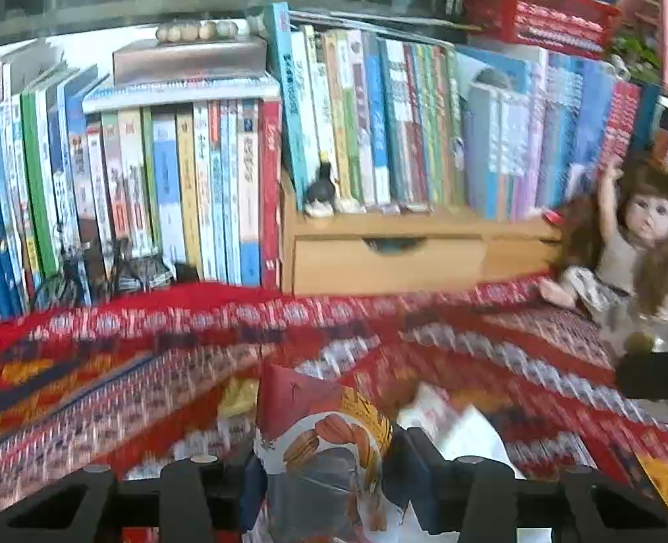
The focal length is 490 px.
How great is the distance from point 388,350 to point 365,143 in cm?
24.9

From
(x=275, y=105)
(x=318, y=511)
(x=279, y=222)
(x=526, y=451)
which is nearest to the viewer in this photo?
(x=318, y=511)

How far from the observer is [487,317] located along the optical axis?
0.569 m

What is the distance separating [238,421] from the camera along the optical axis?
407 millimetres

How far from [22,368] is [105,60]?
40.3 centimetres

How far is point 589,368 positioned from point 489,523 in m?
0.515

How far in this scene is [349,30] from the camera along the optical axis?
517 millimetres

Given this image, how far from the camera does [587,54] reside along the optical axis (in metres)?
0.577

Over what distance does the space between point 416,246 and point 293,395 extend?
1.515 ft

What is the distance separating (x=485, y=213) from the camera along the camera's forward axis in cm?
62.2

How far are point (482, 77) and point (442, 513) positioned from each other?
0.561 m

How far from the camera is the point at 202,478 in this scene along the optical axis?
92 mm

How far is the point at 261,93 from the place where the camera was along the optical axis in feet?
1.568

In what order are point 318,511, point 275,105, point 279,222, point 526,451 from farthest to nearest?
point 279,222
point 275,105
point 526,451
point 318,511

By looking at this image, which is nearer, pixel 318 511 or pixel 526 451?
pixel 318 511

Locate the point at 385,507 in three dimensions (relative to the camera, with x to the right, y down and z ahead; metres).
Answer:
(0.014, 0.066, 0.127)

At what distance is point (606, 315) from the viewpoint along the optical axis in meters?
0.571

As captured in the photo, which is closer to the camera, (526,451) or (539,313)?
(526,451)

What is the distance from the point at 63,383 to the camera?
419mm

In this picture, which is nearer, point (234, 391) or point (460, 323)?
point (234, 391)

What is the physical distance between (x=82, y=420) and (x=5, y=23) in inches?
24.69

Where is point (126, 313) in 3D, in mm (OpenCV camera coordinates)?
(-230, 43, 511)

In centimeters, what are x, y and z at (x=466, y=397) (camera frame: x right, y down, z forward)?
(12.8, 12.0, 45.2)
